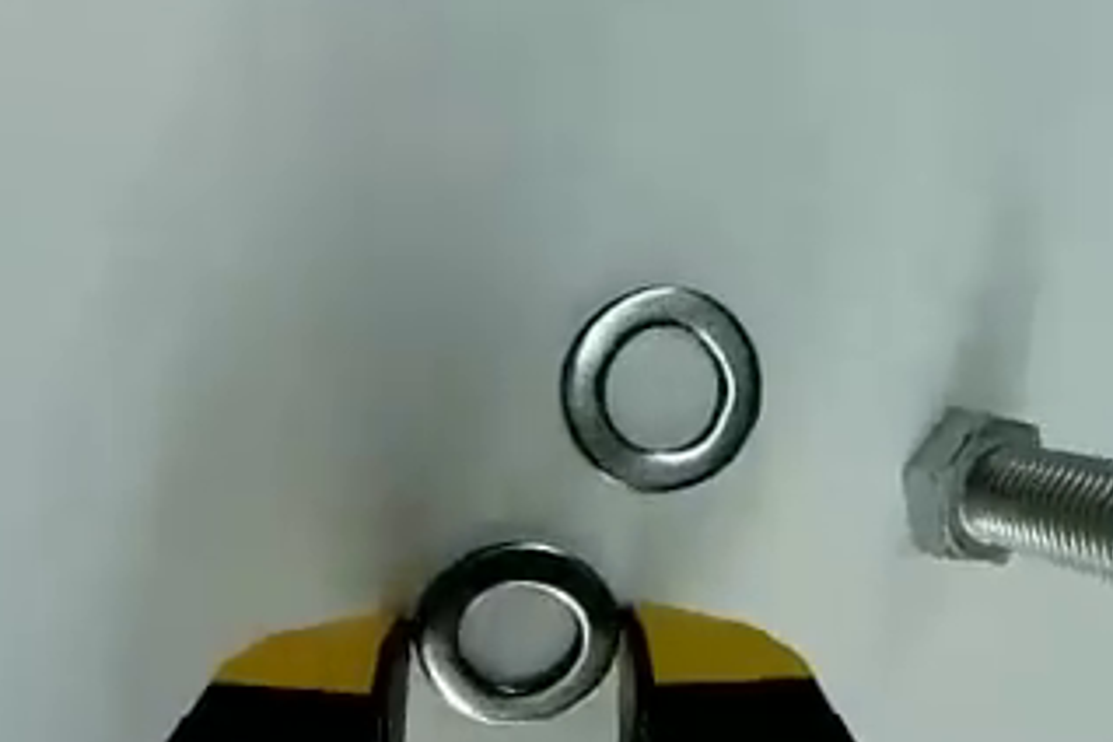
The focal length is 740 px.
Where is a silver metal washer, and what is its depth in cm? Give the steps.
Location: (652, 309)
Endpoints: (590, 461), (734, 317)
Size in the image = sqrt((734 - 590)^2 + (461 - 317)^2) = 204 px
Real size: about 3.6 cm
Depth = focal length * real size / size in the image = 740 * 3.6 / 204 = 13.1 cm
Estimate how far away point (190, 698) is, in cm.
11.9
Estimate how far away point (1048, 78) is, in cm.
13.2
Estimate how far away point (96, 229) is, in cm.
12.6
